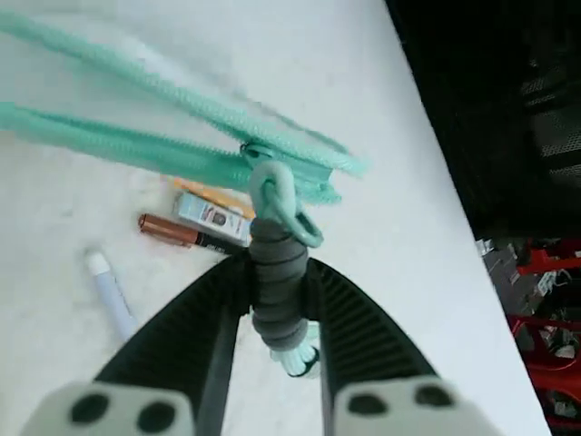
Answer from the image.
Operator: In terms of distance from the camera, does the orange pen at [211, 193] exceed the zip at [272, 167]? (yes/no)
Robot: yes
